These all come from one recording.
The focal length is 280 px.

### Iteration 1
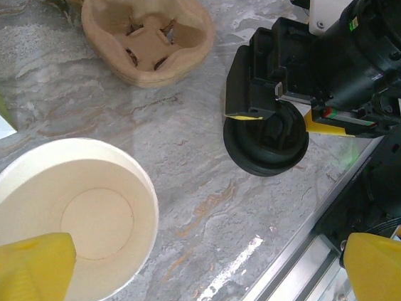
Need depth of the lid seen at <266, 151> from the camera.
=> 0.27 metres
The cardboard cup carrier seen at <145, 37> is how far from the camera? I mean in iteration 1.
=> 0.29 metres

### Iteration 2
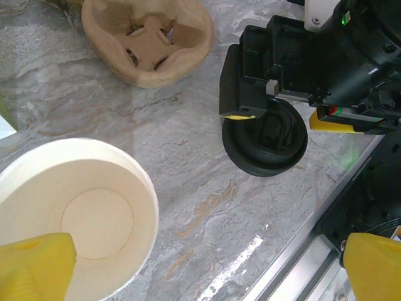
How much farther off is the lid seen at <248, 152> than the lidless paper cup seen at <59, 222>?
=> 0.04 metres

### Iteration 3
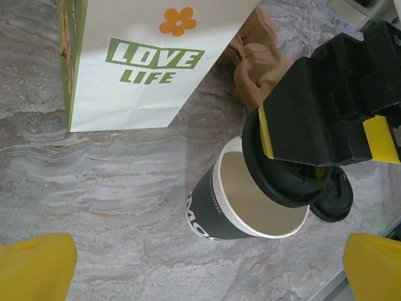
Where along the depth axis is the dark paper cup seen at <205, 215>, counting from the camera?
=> 0.24 metres
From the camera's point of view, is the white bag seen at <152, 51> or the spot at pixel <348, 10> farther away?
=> the white bag seen at <152, 51>
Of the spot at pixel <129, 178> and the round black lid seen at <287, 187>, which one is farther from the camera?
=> the spot at pixel <129, 178>
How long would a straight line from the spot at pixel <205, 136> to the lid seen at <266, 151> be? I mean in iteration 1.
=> 0.07 metres

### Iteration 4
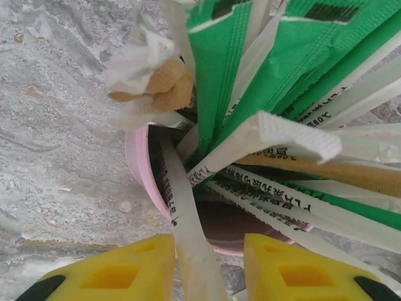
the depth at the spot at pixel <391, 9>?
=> 0.08 metres
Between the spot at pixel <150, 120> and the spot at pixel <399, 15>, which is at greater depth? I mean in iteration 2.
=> the spot at pixel <150, 120>
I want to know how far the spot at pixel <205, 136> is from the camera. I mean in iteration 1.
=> 0.30 metres
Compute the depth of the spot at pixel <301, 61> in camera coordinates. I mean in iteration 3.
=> 0.15 metres
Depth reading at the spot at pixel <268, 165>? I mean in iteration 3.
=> 0.20 metres
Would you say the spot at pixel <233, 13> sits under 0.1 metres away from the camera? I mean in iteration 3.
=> nope
